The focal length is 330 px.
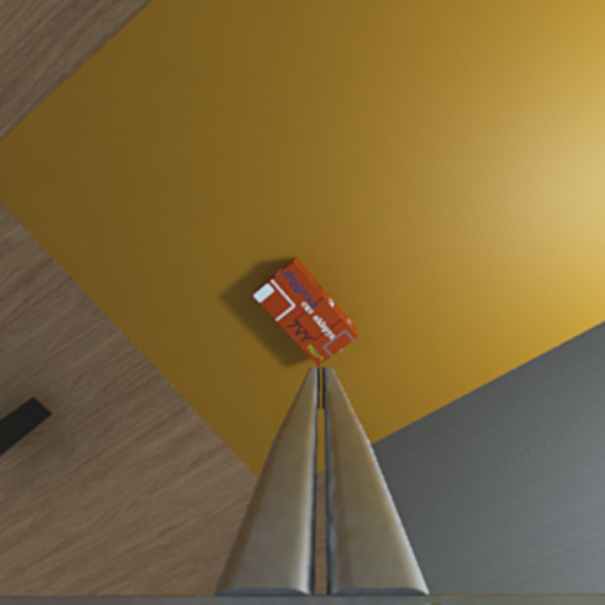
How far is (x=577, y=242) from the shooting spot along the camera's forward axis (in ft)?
1.103

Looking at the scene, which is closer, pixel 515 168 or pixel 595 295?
pixel 515 168

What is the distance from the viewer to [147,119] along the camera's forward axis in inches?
12.93

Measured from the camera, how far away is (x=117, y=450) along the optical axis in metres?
1.432

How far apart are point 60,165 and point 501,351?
0.515m

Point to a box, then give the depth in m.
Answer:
[306, 311], 0.349 m

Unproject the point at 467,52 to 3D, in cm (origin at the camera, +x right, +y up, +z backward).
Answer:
(15.1, 22.4, -29.5)

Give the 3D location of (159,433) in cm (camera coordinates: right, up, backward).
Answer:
(-58.7, -55.7, -139.6)

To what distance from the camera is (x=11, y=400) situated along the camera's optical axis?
1.380 meters

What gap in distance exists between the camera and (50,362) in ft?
4.331

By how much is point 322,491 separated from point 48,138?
1538 mm

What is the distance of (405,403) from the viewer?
1.328ft

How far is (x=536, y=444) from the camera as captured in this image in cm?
59.4

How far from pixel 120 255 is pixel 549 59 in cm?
46.0

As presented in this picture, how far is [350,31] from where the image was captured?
0.975 feet

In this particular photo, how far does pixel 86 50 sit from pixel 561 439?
1529 mm
